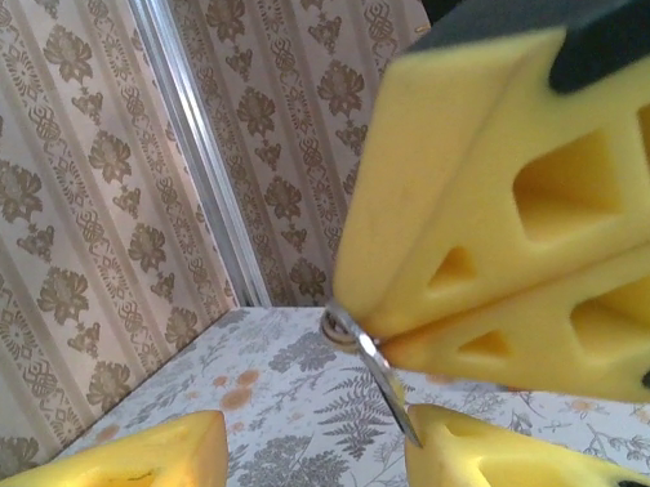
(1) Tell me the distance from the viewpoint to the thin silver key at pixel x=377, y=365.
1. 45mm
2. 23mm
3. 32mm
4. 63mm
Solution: 4
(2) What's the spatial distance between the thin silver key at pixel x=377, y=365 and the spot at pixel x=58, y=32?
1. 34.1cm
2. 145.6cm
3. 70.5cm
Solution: 3
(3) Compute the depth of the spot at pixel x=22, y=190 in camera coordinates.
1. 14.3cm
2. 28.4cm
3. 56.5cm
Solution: 3
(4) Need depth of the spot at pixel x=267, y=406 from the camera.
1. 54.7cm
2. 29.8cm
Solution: 1
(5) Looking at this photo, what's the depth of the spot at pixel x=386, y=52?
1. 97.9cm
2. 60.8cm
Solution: 2
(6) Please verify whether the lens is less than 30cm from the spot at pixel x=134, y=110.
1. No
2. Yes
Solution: 1
